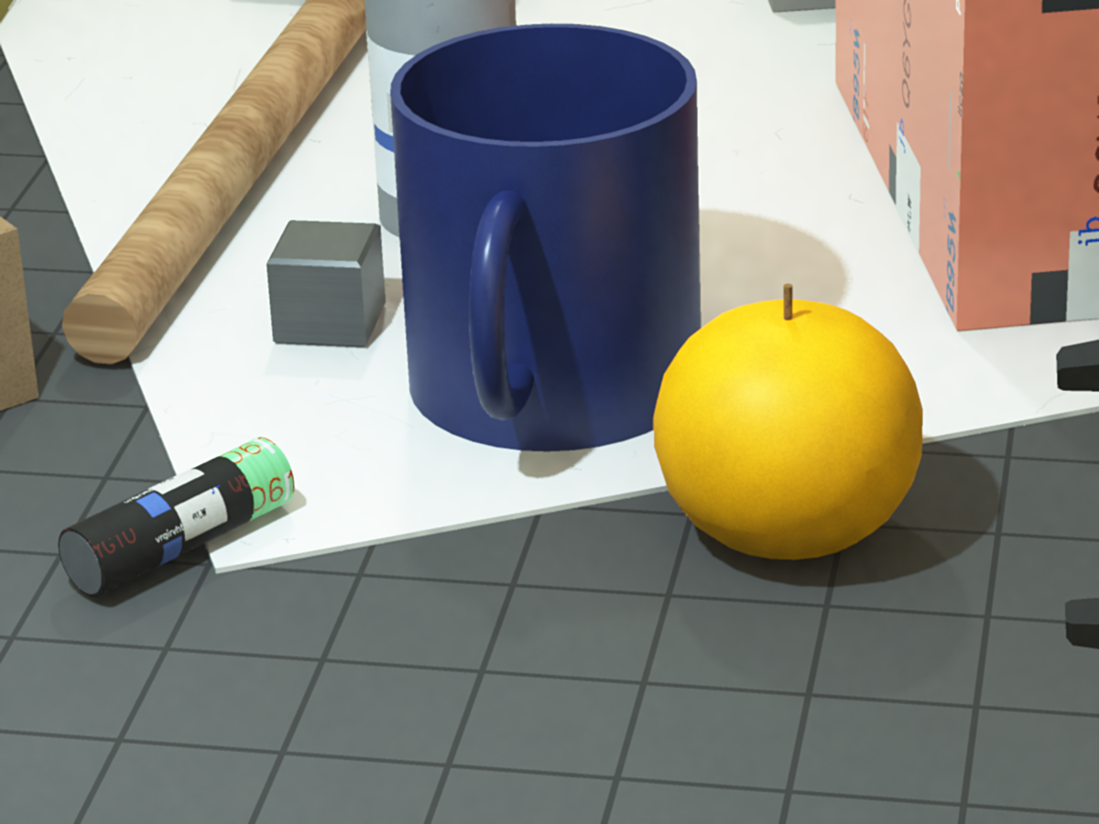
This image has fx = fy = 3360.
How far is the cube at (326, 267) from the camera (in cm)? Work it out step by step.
True size ~ 4.0 cm
Endpoints: (323, 345), (328, 222)
Size in the image = sqrt((328 - 323)**2 + (345 - 222)**2) = 123 px
Distance from the camera = focal length * true size / size in the image = 3360 * 4.0 / 123 = 109.3 cm
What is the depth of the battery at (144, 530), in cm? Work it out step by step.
True size ~ 7.3 cm
Endpoints: (65, 570), (288, 461)
Size in the image = sqrt((288 - 65)**2 + (570 - 461)**2) = 248 px
Distance from the camera = focal length * true size / size in the image = 3360 * 7.3 / 248 = 98.9 cm
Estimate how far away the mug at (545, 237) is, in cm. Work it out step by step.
True size ~ 13.4 cm
Endpoints: (542, 24), (549, 450)
Size in the image = sqrt((549 - 542)**2 + (450 - 24)**2) = 426 px
Distance from the camera = focal length * true size / size in the image = 3360 * 13.4 / 426 = 105.7 cm
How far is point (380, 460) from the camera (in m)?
1.00
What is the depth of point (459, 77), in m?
1.03
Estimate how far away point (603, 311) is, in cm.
98.4
